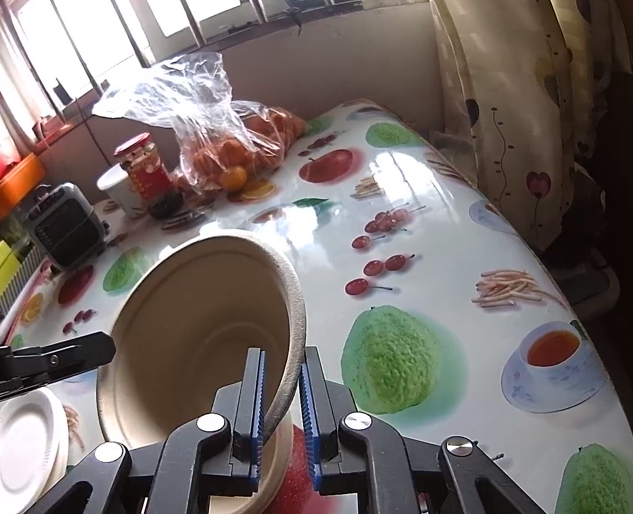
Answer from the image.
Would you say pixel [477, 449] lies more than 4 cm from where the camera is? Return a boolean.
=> True
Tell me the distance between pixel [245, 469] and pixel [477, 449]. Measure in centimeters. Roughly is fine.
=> 6
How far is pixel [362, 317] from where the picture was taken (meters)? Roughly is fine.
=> 0.27
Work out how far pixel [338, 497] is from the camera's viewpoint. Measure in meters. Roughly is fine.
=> 0.17
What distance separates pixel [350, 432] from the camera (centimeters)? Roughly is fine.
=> 7
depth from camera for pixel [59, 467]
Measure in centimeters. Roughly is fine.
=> 19
